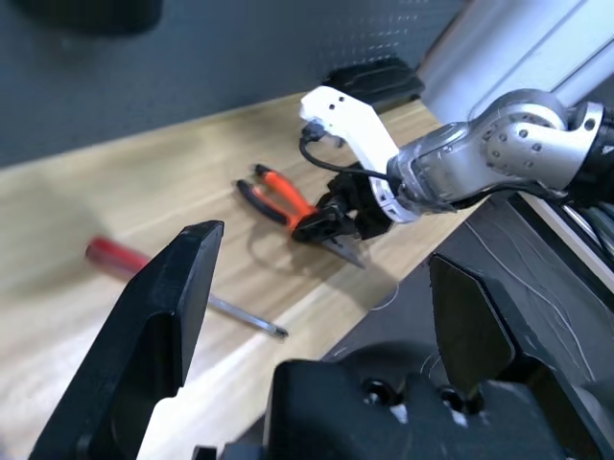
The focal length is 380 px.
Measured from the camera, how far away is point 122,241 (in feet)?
1.083

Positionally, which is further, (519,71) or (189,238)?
(519,71)

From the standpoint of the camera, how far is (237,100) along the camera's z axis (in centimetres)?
46.1

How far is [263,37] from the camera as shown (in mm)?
416

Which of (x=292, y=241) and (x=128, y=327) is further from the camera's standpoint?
(x=292, y=241)

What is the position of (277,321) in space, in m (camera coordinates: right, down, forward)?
(-0.024, 0.078, 0.334)

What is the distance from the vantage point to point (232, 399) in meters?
0.287

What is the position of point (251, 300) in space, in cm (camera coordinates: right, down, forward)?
(-4.7, 6.0, 33.8)

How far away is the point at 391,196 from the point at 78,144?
28.2 centimetres

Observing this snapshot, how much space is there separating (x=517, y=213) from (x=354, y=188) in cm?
150.2

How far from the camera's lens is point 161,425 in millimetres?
263

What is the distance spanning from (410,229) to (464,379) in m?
0.369

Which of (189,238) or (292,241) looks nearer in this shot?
(189,238)

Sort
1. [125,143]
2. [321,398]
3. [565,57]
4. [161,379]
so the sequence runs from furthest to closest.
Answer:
[565,57] > [125,143] > [161,379] > [321,398]

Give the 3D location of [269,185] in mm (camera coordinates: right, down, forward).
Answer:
(-40, -53, 421)

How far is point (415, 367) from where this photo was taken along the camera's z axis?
48.9 cm

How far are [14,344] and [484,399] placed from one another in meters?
0.310

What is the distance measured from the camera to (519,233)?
4.945 ft

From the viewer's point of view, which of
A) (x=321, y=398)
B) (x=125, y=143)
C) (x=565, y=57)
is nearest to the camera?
(x=321, y=398)

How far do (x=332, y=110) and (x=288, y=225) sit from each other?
0.130m

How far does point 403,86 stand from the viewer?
627mm

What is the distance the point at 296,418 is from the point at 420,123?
0.627m

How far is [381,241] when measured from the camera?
42.8 cm
